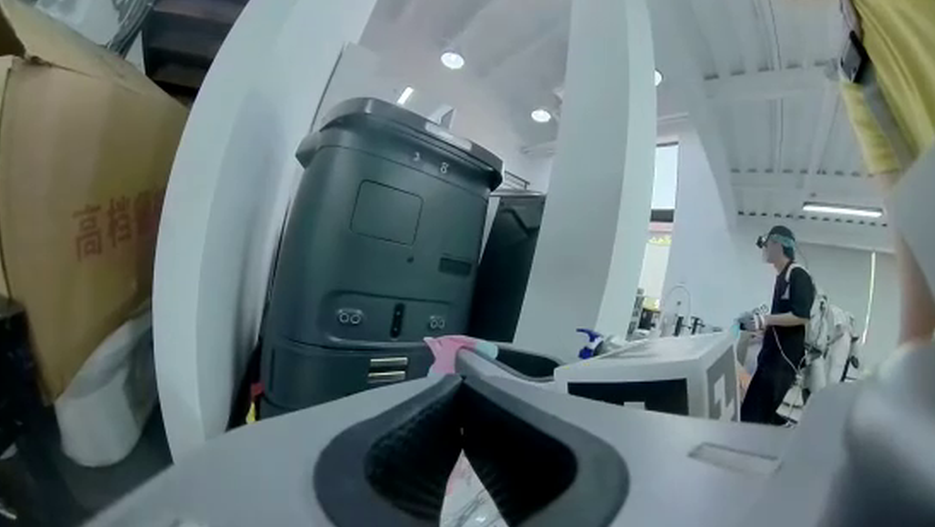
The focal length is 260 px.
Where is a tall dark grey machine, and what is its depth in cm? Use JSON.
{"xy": [383, 266], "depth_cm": 58.7}
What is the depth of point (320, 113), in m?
1.31
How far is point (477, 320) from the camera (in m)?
1.03
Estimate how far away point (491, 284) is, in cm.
102.1
